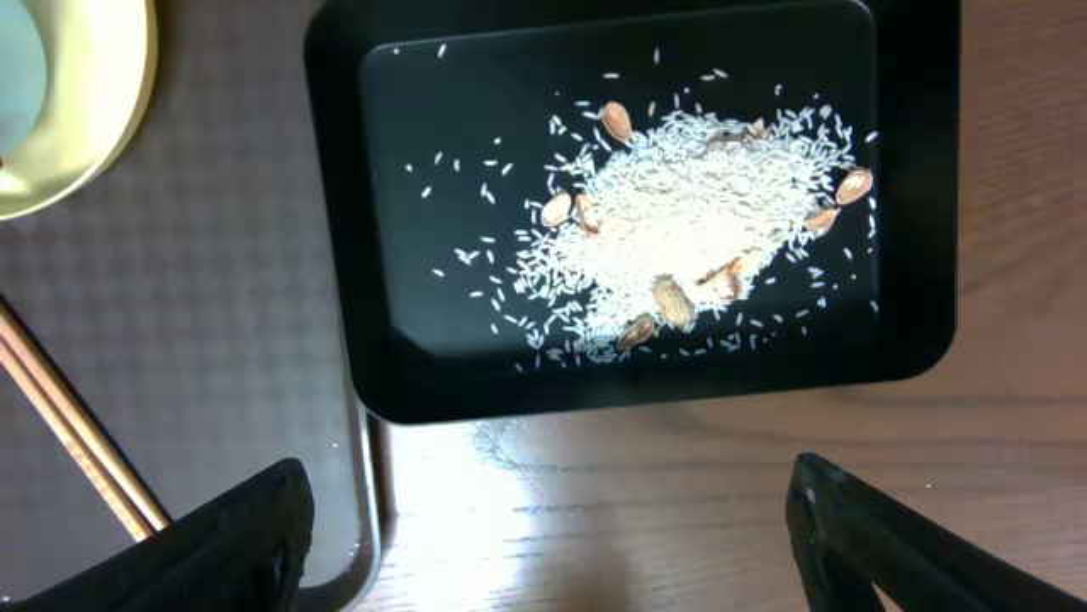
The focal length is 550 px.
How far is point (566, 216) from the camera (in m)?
0.273
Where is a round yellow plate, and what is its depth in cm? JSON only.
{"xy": [99, 33], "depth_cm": 25.5}
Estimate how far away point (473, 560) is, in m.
0.305
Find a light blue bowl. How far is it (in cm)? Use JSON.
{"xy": [28, 36], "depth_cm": 25.8}
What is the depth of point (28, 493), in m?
0.296
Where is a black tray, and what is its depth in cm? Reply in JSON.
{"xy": [410, 102], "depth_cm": 26.6}
